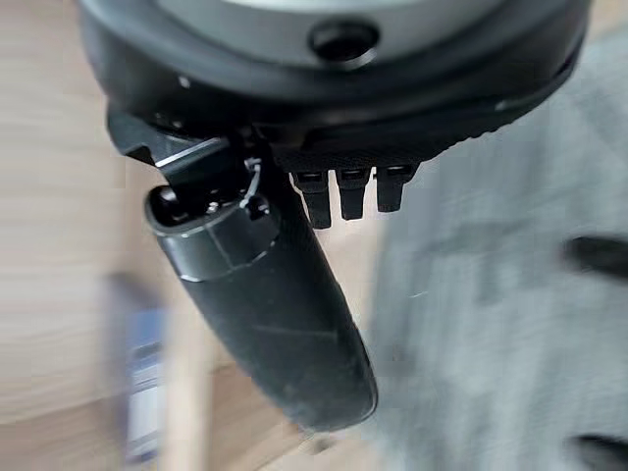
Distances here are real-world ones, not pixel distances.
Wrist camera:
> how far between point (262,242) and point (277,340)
3.1 cm.
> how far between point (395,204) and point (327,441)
64.6 cm.
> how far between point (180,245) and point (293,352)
4.6 cm.
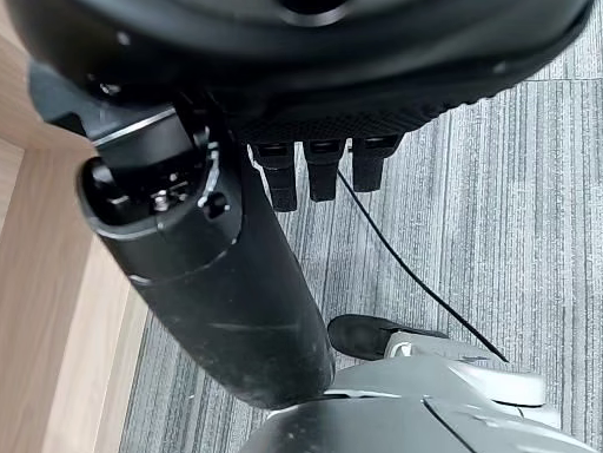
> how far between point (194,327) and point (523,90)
68.3 cm.
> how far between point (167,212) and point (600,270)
64.8 cm.
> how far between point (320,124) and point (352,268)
52.2 cm.
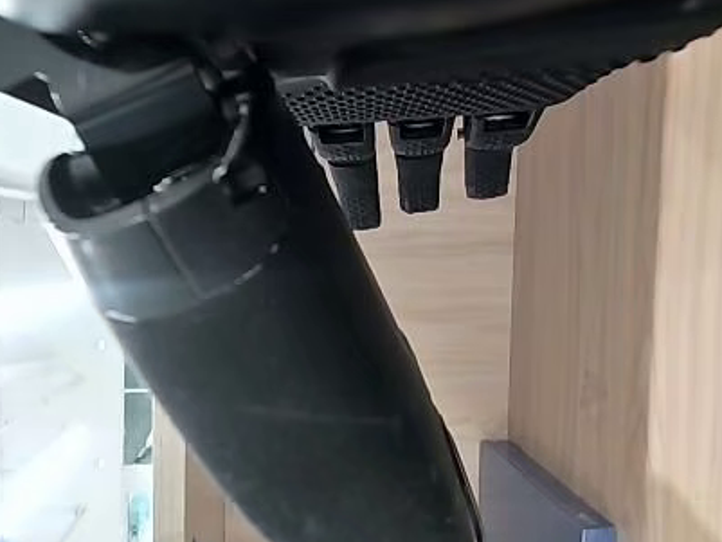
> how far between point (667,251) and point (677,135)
7.8 cm.
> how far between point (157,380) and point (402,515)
3.8 cm.
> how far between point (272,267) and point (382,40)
2.7 cm.
